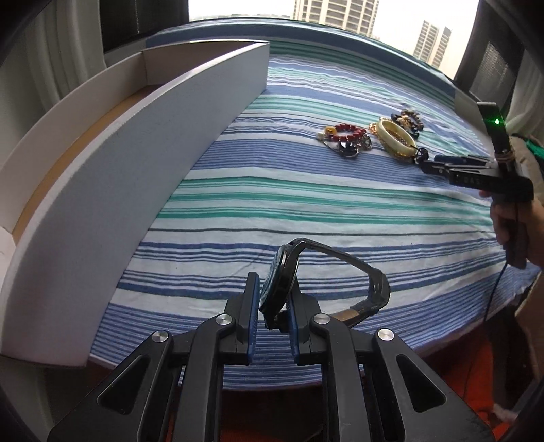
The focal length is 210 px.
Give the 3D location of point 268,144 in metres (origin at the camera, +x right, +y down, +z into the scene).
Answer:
(-0.002, -0.089, 0.222)

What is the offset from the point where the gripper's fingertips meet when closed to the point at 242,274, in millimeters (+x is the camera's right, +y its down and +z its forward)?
(-19, 1, 16)

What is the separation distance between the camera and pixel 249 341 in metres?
0.07

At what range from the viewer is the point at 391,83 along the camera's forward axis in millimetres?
467

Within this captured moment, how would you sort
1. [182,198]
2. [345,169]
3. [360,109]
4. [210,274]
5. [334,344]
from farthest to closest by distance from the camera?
1. [360,109]
2. [345,169]
3. [182,198]
4. [210,274]
5. [334,344]

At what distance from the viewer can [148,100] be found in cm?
10.8

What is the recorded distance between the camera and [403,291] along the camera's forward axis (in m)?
0.15

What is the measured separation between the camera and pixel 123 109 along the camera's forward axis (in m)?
0.27

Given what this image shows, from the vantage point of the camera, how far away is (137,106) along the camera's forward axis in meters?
0.10

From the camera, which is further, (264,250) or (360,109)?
(360,109)

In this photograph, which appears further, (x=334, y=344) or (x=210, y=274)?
(x=210, y=274)

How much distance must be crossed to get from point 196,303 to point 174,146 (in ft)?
0.41

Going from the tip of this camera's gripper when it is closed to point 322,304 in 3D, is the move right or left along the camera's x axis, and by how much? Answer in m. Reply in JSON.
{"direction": "right", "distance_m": 0.038}

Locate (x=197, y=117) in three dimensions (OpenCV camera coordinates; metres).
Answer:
(-0.066, -0.099, 0.167)

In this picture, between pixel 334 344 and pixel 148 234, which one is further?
pixel 148 234

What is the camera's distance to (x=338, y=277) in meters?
0.15

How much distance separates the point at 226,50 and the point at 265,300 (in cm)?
36.6

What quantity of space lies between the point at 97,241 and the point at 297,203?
6.34 inches

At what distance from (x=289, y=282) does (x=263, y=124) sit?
215 millimetres

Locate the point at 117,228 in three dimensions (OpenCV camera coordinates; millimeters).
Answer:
(-105, 3, 118)

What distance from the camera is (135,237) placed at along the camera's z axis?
0.14 m

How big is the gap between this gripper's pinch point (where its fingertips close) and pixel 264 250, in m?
0.03

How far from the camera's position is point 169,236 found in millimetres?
156

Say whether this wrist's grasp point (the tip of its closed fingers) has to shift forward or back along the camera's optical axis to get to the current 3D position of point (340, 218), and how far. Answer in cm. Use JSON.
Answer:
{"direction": "forward", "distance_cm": 4.8}

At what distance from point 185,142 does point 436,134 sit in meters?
0.48

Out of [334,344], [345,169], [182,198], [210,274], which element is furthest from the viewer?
[345,169]

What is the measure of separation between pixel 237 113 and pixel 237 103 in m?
0.01
